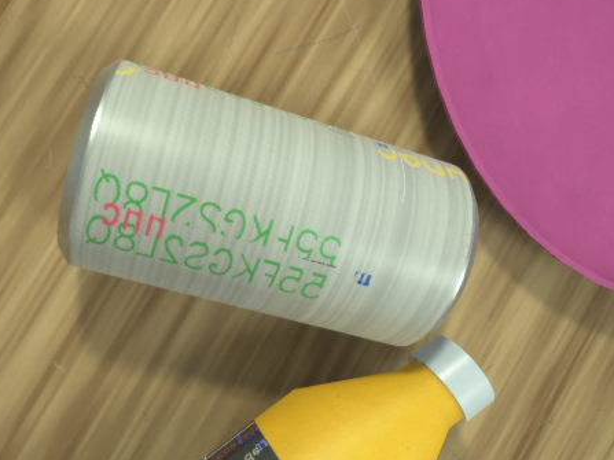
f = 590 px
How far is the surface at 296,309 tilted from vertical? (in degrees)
28°
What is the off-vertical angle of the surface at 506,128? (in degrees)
73°
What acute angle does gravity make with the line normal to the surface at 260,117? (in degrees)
48°
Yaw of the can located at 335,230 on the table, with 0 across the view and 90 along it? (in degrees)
15°
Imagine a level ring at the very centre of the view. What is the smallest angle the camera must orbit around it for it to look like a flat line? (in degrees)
74°
